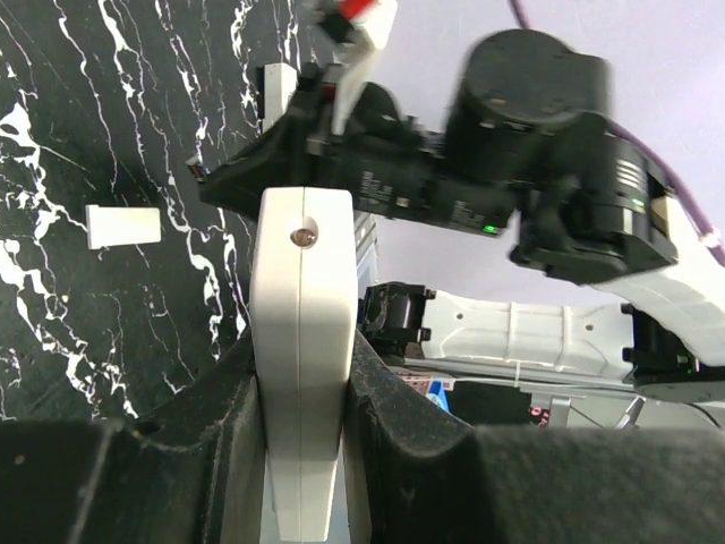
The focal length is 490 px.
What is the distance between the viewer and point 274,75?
0.471 metres

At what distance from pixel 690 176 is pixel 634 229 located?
485 mm

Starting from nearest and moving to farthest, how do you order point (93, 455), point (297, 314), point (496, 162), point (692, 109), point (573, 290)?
point (93, 455)
point (297, 314)
point (496, 162)
point (692, 109)
point (573, 290)

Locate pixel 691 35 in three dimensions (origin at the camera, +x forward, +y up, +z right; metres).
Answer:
(0.599, 0.270, 0.374)

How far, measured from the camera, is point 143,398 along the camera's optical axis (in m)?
0.328

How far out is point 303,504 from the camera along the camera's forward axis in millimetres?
131

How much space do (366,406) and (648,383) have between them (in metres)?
0.462

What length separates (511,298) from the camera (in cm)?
83.3

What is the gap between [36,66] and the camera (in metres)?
0.243

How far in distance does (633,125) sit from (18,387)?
717 millimetres

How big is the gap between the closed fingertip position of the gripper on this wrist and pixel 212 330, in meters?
0.282

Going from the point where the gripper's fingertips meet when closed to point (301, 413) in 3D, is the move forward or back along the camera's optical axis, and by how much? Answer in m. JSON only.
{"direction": "back", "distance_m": 0.044}

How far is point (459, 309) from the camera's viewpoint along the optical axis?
20.55 inches

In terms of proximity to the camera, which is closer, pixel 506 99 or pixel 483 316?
pixel 506 99

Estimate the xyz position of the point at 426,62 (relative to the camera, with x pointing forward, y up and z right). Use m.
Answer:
(0.695, 0.291, 0.087)

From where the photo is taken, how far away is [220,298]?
16.42 inches

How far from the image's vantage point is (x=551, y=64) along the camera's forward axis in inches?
9.05

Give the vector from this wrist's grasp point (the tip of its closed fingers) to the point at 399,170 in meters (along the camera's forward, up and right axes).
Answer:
(0.136, 0.077, 0.038)

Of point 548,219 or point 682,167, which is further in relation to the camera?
point 682,167

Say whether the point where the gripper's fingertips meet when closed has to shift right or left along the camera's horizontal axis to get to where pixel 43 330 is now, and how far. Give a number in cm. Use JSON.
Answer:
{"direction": "left", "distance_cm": 15.8}

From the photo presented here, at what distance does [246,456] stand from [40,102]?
25.2 cm

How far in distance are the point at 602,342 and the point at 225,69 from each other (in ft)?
1.388

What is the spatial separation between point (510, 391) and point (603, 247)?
69.1 cm

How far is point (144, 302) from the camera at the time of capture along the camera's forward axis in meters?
0.327

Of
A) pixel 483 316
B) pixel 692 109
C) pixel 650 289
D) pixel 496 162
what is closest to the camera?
pixel 496 162

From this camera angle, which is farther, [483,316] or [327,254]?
[483,316]

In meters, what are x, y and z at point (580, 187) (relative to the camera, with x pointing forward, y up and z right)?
(0.287, 0.047, 0.121)
